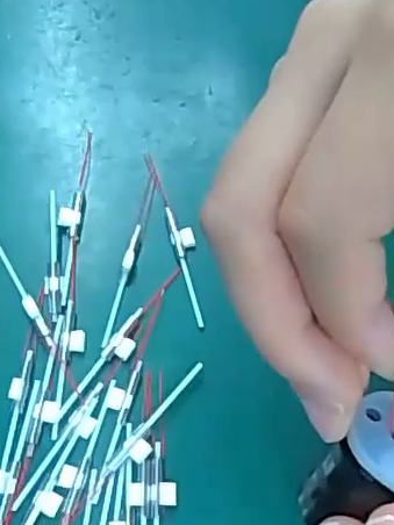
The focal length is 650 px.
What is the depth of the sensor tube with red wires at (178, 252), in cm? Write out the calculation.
Edges: (148, 153), (204, 327)
True size ≈ 8.7 cm
Size in pixels = √((204 - 148)² + (327 - 153)²) = 183 px
Depth = focal length × true size / size in pixels = 650 × 8.7 / 183 = 30.9 cm
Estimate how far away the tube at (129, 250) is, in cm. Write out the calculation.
Edges: (154, 180), (103, 347)
True size ≈ 8.1 cm
Size in pixels = √((154 - 103)² + (347 - 180)²) = 175 px
Depth = focal length × true size / size in pixels = 650 × 8.1 / 175 = 30.1 cm
